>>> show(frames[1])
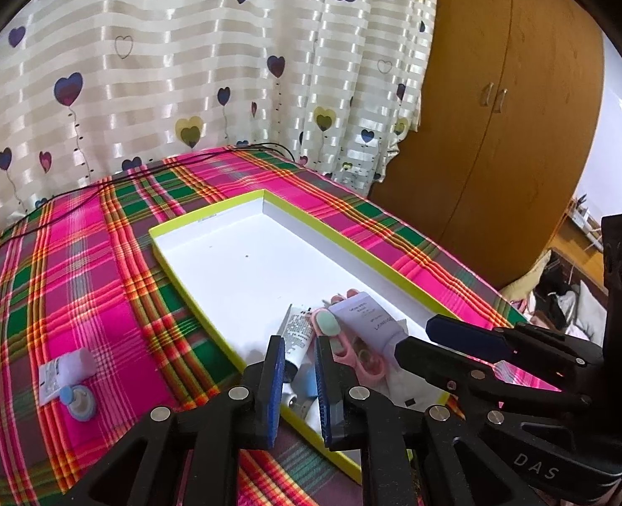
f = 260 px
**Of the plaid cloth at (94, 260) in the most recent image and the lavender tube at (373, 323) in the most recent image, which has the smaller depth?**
lavender tube

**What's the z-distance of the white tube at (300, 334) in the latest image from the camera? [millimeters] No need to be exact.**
177

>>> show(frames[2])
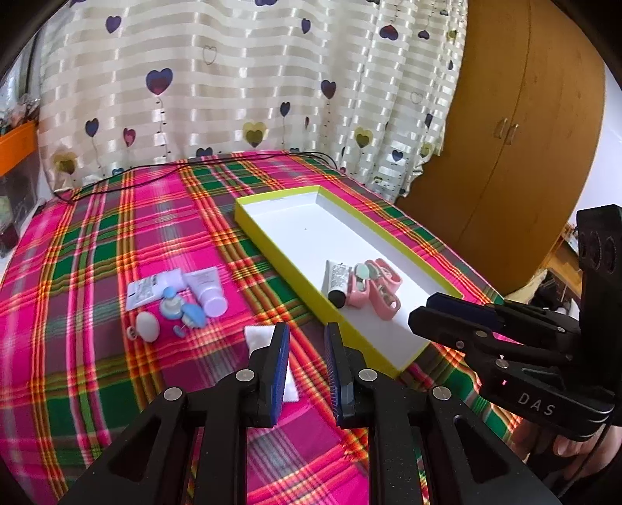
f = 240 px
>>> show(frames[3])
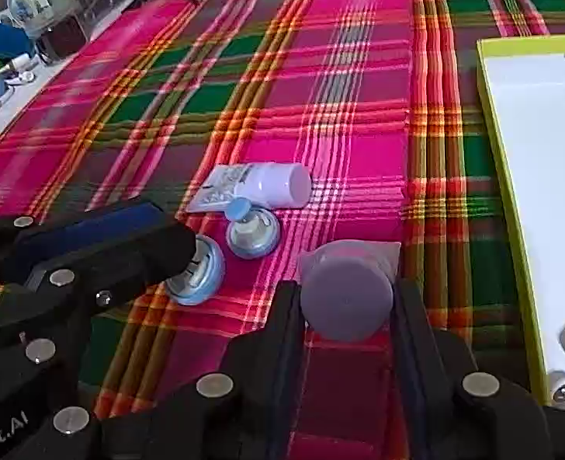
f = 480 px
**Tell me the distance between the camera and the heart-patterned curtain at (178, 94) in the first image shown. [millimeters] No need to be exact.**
417

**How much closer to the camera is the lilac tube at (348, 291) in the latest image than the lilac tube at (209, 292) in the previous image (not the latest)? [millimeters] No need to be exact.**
84

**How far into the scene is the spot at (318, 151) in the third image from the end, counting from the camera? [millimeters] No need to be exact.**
778

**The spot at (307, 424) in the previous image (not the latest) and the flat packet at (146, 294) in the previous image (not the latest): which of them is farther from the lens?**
flat packet at (146, 294) in the previous image (not the latest)

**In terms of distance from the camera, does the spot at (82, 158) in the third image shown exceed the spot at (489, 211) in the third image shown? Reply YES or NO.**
YES

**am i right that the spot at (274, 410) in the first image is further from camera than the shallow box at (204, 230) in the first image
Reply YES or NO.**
NO

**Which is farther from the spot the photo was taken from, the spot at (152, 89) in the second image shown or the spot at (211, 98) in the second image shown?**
spot at (211, 98) in the second image shown

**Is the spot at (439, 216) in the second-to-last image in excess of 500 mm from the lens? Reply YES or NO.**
YES

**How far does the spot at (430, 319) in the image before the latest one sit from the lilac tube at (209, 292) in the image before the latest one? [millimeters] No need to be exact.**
177

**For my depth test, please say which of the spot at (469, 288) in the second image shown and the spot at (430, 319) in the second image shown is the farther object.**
spot at (469, 288) in the second image shown

